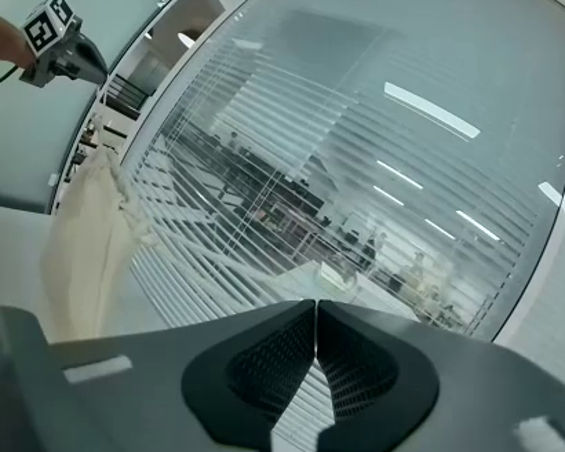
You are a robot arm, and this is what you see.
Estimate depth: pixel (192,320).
Roughly 19 inches.

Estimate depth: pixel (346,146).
Roughly 15 inches.

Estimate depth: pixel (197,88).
Roughly 22 inches.

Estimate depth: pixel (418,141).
Roughly 12 inches.

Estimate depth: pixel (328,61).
Roughly 16 inches.

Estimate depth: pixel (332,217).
Roughly 15 inches.

